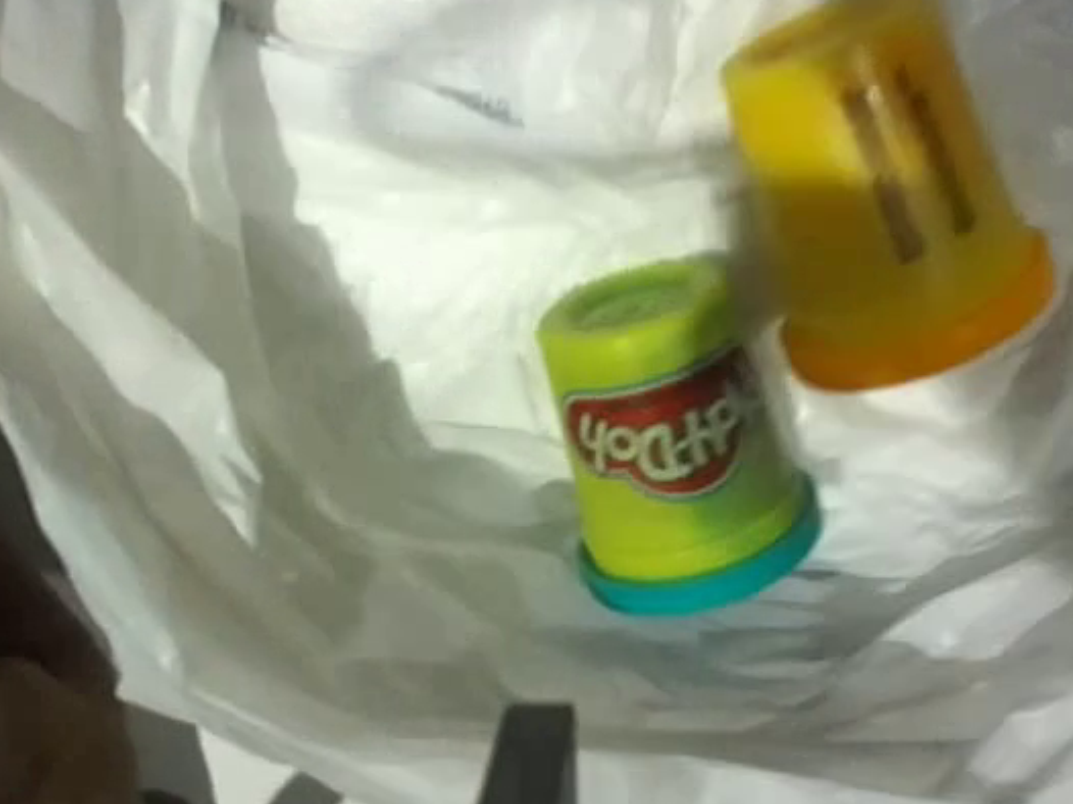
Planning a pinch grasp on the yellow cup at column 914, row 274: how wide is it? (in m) 0.041
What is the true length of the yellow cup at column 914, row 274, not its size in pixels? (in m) 0.064
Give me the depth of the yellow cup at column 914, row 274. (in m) 0.248
